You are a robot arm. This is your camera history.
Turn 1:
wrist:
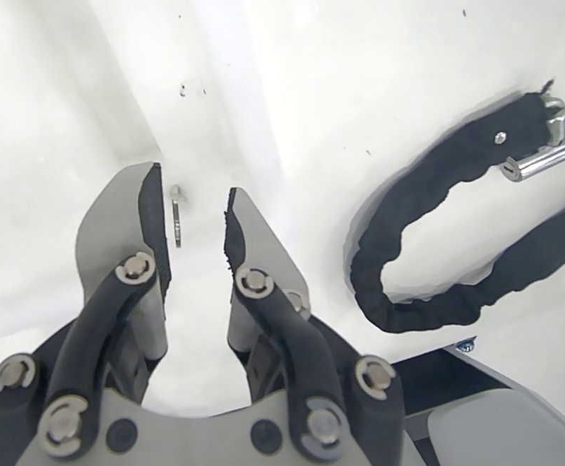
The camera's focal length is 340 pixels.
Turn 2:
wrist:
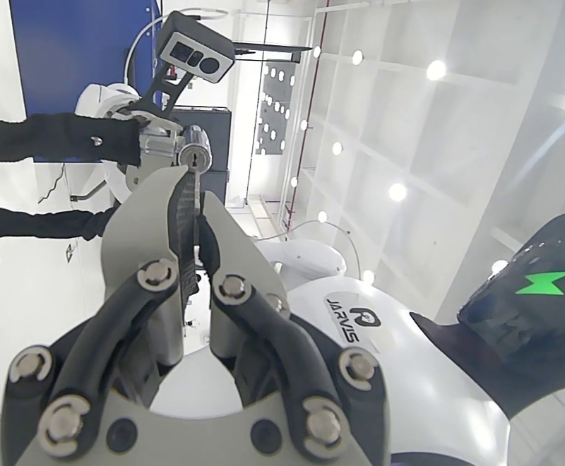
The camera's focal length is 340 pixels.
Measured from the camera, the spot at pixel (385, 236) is 5.66m away.
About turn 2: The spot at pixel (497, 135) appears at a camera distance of 4.23m.
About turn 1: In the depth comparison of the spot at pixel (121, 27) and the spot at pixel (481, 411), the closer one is the spot at pixel (121, 27).
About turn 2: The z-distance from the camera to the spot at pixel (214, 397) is 0.40m.
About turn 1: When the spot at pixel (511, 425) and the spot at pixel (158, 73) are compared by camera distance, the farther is the spot at pixel (511, 425).
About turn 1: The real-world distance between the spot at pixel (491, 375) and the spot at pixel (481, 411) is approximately 0.13m.
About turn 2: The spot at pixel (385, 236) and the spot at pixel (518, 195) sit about 1.75m from each other.
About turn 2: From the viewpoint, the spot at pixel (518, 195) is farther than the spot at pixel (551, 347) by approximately 3.93m.
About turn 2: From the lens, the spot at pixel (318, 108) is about 6.91m away.
